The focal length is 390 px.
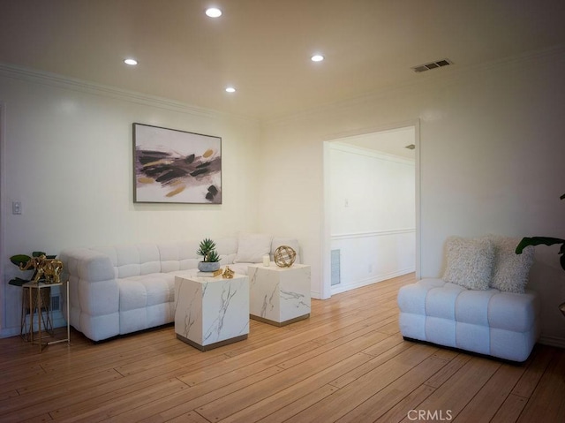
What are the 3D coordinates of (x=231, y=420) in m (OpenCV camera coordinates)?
(-0.30, 1.22, 2.24)

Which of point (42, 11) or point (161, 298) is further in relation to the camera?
point (161, 298)

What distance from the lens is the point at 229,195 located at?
5711mm

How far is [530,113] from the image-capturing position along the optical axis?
3.58 metres

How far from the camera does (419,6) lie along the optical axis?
2.71 metres

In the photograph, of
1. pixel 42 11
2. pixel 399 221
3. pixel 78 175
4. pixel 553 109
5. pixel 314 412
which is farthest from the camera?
pixel 399 221

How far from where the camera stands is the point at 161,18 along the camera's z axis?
2867mm

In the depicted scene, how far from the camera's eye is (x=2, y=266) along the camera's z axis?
377 centimetres

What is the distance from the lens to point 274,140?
5.92 metres

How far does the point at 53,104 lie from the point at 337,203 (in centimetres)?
382

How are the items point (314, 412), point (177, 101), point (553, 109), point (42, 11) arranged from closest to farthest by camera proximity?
point (314, 412) → point (42, 11) → point (553, 109) → point (177, 101)

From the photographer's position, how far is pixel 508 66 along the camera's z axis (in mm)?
3684

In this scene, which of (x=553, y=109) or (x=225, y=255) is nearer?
(x=553, y=109)

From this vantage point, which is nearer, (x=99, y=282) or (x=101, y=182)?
(x=99, y=282)

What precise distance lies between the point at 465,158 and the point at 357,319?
2077 mm

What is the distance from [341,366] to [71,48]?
11.6ft

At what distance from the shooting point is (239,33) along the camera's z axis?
123 inches

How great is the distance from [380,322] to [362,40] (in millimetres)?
2845

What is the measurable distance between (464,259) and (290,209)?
104 inches

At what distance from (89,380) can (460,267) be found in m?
3.24

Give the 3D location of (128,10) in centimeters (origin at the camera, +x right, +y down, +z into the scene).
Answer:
(-110, -144, 275)

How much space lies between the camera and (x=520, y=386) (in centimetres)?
267

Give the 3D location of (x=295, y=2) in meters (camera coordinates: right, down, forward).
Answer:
(0.09, -1.43, 2.64)
